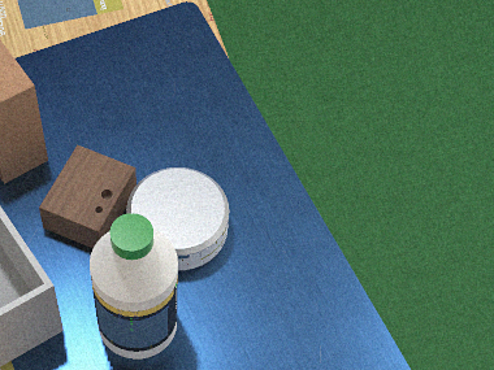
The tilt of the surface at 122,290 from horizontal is 57 degrees.
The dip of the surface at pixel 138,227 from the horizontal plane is 0 degrees.
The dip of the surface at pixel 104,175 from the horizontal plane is 0 degrees.
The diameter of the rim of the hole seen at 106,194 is 0.9 cm.
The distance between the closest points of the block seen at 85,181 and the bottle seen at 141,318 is 4.1 cm.
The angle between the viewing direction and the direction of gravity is 33 degrees.
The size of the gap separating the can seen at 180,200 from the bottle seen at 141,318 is 1.9 cm.
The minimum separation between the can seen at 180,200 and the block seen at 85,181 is 0.7 cm.
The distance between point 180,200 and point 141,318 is 13.6 cm.
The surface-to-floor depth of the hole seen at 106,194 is 0.8 cm.
